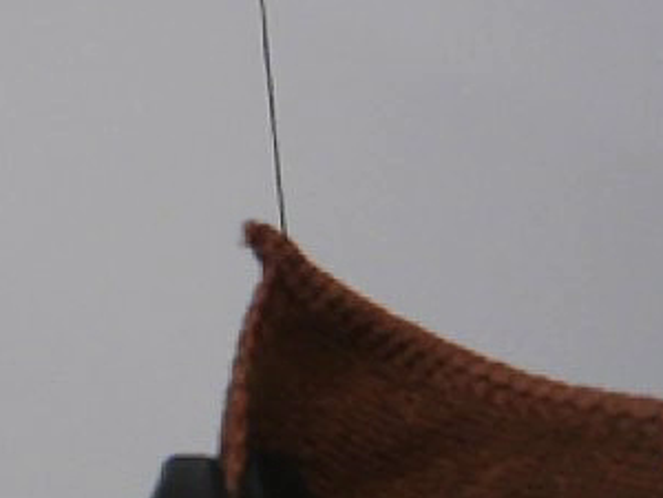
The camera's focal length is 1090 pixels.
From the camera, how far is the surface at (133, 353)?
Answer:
Its depth is about 62.4cm.
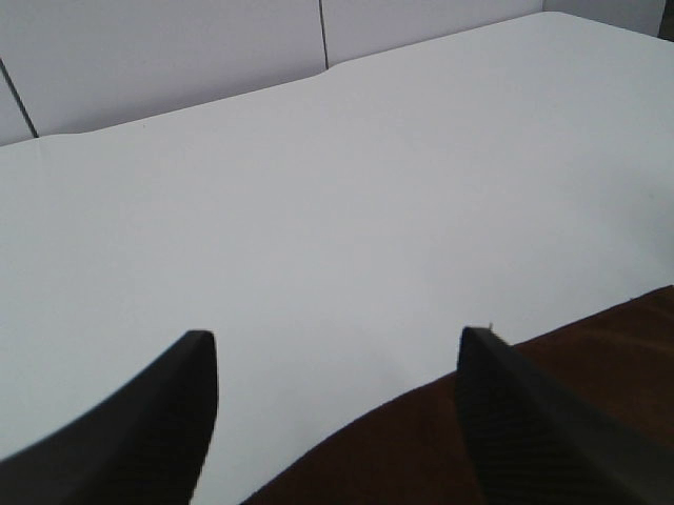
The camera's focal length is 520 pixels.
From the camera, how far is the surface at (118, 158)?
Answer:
Its depth is about 59.0cm.
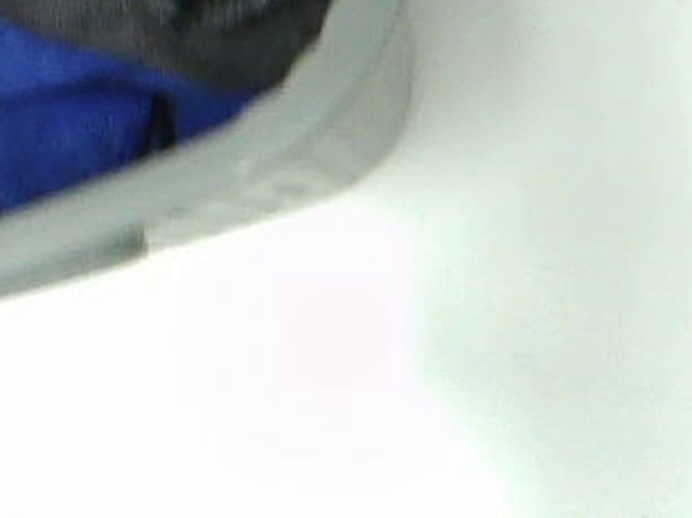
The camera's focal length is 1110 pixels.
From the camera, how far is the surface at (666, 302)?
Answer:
Its depth is about 36.0cm.
